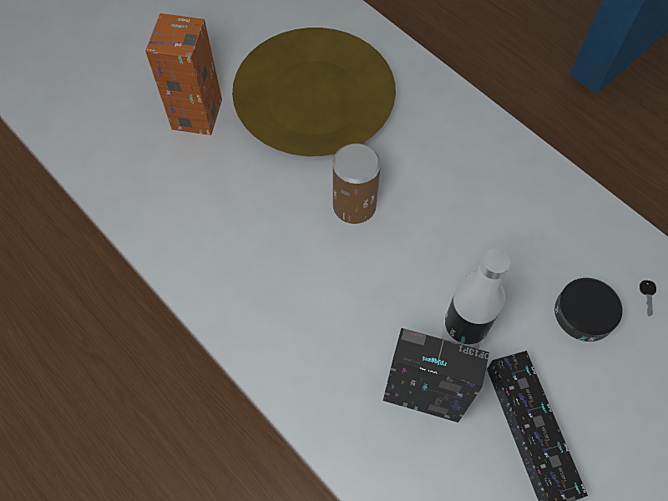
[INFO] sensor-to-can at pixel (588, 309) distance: 96 cm.
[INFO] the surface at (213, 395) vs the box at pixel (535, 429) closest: The box at pixel (535, 429).
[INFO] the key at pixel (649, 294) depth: 101 cm.
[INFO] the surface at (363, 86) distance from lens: 117 cm.
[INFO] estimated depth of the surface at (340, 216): 105 cm.
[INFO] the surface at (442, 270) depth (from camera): 103 cm.
